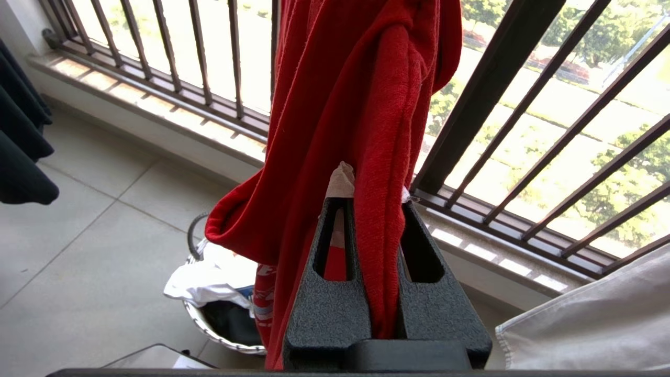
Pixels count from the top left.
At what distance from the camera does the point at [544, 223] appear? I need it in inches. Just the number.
39.4

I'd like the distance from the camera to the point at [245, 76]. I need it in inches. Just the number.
43.5

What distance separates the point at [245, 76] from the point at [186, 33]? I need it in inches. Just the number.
8.9

